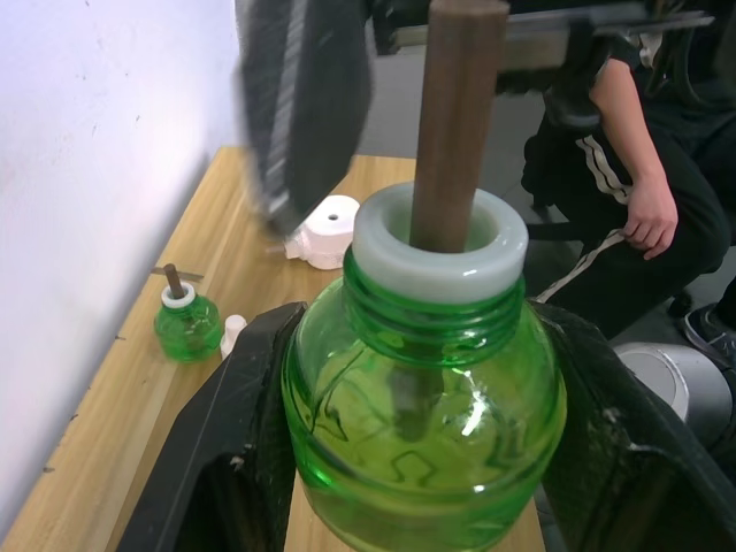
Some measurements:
How much distance separates the camera from point column 137, row 43?
A) 14.4 in
B) 7.9 in
=> A
Along the viewing direction, how far away is point column 273, row 421?
A) 1.7 in
B) 3.8 in
C) 2.6 in
=> C
Determine the distance from point column 273, row 421 to point column 712, row 220.
A) 38.5 in
B) 21.0 in
C) 70.7 in
D) 129.8 in
=> A
Point column 712, row 220 or point column 399, row 202: which one is nearer the camera?
A) point column 399, row 202
B) point column 712, row 220
=> A
Estimate the camera's range to point column 497, row 522.
A) 1.6 in
B) 2.7 in
=> B
need distance point column 497, row 522 to point column 376, row 367
A) 1.3 in
B) 0.5 in
C) 0.8 in
D) 1.9 in
=> A
Estimate the true distance between point column 359, row 314 and point column 137, row 43.
A) 25.6 in
B) 15.9 in
=> B
Give me the depth of point column 376, row 367.
A) 3.8 in
B) 5.9 in
C) 1.6 in
D) 2.5 in
=> D
